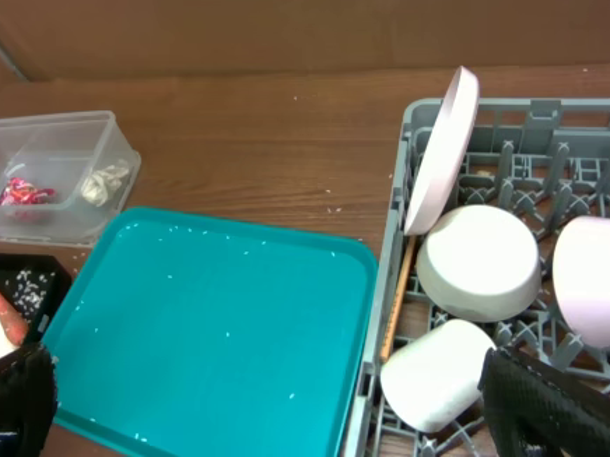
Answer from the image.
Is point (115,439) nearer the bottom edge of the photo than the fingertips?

Yes.

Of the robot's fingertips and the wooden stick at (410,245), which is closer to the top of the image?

The wooden stick at (410,245).

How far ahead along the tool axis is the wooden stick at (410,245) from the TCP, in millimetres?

363 millimetres.

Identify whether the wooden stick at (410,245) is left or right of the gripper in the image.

Right.

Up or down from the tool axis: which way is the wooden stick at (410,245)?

Down.

